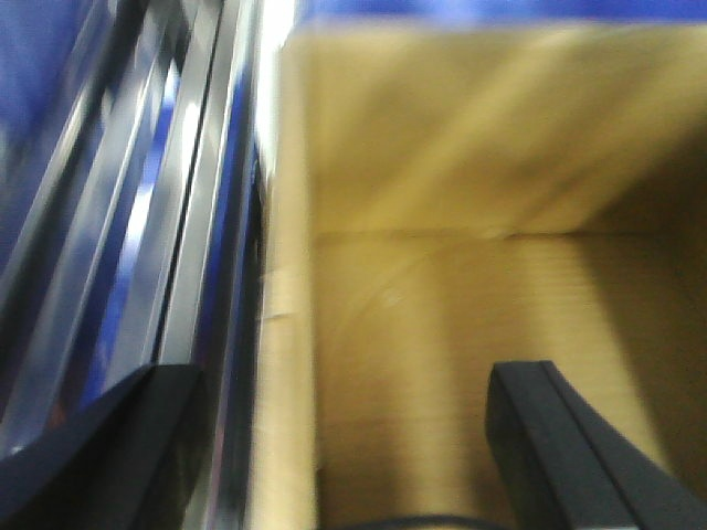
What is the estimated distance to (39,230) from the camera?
42.3 centimetres

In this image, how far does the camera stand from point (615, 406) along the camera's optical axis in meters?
0.369

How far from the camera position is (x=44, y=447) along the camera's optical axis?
8.1cm

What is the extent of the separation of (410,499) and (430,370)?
83mm

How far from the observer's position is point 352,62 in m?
0.296

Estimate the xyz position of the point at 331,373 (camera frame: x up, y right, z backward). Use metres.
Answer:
(-0.090, -0.005, -0.370)

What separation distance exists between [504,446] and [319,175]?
283 millimetres

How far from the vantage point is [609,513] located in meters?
0.072

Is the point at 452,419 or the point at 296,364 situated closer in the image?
the point at 296,364

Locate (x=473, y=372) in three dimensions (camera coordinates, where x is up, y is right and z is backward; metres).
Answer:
(-0.090, 0.091, -0.373)

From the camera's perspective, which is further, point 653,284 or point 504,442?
point 653,284

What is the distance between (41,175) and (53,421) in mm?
215

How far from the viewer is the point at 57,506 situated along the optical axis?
0.240ft

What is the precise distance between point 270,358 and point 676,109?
306 mm

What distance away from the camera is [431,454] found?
1.125 feet

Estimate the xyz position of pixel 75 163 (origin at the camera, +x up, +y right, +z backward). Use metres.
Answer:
(0.066, -0.227, -0.474)

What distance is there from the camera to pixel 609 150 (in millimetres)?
366

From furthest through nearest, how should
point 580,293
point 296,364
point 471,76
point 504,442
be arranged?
point 580,293 > point 471,76 > point 296,364 > point 504,442

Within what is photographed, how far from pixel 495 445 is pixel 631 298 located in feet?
1.202

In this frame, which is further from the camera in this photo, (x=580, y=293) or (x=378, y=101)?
(x=580, y=293)

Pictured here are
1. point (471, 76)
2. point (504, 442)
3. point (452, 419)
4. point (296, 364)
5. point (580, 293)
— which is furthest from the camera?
point (580, 293)

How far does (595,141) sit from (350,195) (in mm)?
165

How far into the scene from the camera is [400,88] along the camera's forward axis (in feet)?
1.014
